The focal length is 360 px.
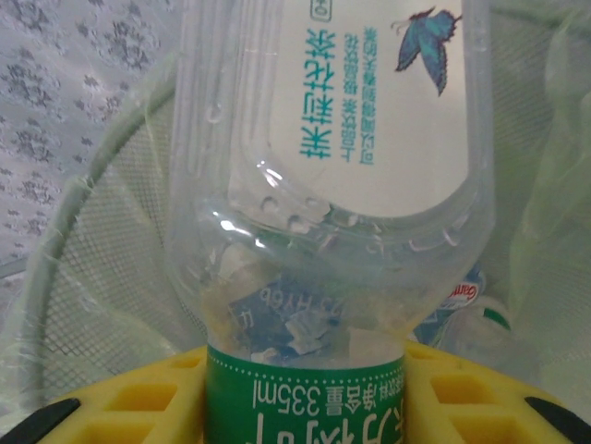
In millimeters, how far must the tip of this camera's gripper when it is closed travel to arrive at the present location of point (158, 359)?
104

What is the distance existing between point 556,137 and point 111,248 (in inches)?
8.60

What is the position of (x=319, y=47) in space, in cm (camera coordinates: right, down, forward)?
(0.5, -3.4, 7.1)

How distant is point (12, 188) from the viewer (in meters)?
0.471

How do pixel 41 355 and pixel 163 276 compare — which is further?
pixel 163 276

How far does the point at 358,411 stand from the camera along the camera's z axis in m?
0.059

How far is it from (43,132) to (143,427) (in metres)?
0.467

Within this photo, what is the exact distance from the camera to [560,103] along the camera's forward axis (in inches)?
6.21

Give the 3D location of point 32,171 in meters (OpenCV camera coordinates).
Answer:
(-0.337, -0.065, 0.456)

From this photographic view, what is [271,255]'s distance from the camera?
66mm

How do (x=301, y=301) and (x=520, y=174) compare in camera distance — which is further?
(x=520, y=174)

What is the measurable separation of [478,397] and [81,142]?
490 mm

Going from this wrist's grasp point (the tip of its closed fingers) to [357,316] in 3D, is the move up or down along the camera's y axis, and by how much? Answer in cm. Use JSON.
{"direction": "up", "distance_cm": 1.8}

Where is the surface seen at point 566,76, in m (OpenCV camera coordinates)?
(0.114, -0.062, 0.151)

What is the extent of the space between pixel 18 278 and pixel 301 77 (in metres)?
0.660

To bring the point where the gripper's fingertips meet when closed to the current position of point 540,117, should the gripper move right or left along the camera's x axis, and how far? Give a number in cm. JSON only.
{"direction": "right", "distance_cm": 11.5}

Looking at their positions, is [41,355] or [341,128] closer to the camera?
[341,128]

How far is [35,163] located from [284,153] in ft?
1.646

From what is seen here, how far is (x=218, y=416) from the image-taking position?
2.53 inches

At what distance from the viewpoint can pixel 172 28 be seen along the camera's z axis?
349 mm

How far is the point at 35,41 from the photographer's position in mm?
334

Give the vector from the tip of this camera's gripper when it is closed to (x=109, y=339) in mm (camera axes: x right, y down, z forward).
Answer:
(-83, 15, 63)

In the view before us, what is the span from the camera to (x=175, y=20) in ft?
1.129

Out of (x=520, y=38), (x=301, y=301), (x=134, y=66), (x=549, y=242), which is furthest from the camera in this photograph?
(x=134, y=66)

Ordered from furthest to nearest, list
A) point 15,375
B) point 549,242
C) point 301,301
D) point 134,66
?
1. point 134,66
2. point 549,242
3. point 15,375
4. point 301,301

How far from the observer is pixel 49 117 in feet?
1.313

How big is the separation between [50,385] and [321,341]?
121 mm
